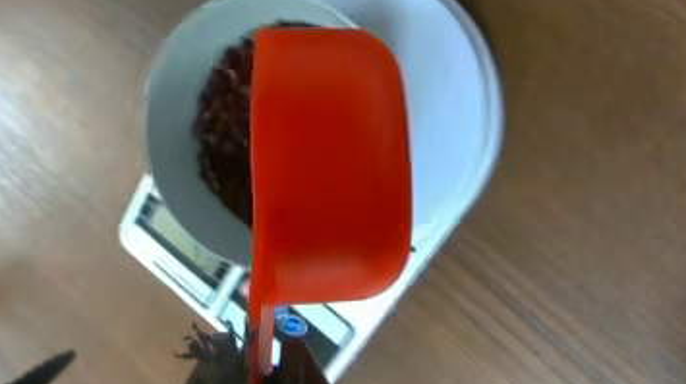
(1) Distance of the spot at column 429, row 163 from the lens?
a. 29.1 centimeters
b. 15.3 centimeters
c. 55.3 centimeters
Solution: a
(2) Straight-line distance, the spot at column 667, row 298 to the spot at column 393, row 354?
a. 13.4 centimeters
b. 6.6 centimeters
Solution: a
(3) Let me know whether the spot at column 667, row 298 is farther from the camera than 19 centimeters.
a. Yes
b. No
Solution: a
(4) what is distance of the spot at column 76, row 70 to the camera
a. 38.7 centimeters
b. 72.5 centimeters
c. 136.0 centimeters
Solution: a
